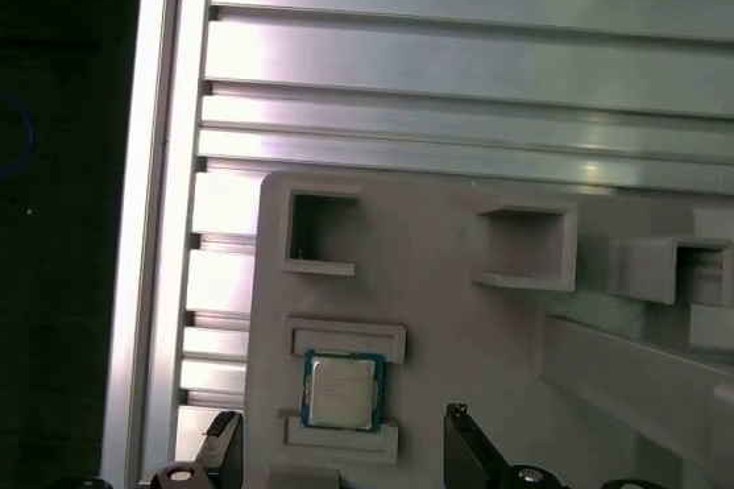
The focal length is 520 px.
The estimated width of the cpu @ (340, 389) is 3.7 cm.
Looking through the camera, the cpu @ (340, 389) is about 24.3 cm away.
